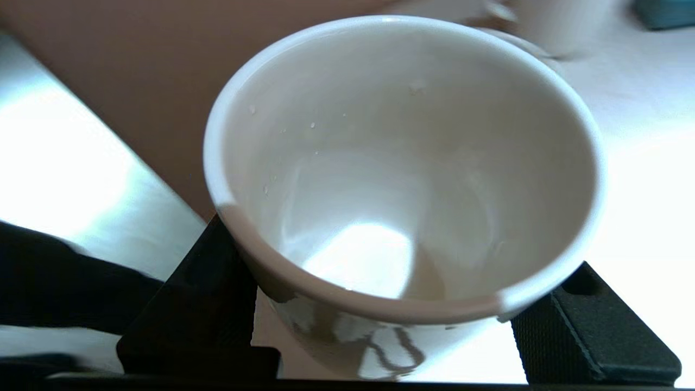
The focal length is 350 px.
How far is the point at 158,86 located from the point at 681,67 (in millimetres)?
574

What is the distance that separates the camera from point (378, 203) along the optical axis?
147 mm

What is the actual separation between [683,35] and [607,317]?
47.9 cm

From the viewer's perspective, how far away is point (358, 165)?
0.135 meters

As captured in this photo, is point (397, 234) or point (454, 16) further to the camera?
point (454, 16)

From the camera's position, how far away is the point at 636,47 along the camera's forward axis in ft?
1.228

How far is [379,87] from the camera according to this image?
0.371 feet

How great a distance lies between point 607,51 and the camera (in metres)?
0.374

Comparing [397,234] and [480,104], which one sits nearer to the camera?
[480,104]

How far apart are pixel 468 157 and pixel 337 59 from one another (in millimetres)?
54

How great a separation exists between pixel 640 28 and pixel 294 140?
469mm

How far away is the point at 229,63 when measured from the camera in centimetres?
43.5

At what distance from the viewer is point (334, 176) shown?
0.135 meters

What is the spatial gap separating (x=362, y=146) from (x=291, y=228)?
41mm

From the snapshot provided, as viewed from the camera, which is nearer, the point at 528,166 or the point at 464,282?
the point at 528,166

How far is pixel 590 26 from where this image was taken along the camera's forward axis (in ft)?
1.125

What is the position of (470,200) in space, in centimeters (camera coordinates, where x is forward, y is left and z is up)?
(12.5, -4.4, 0.0)

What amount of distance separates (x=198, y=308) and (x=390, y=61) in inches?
3.33

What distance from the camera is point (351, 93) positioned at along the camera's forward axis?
113mm

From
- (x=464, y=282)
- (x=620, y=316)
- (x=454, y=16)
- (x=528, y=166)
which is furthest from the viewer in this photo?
(x=454, y=16)

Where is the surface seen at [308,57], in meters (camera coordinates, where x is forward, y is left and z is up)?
(0.098, 0.010, 0.040)

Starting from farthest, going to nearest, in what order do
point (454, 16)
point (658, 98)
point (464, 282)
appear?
point (454, 16) > point (658, 98) > point (464, 282)

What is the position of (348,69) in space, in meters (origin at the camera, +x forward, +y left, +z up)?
(0.106, -0.001, 0.039)
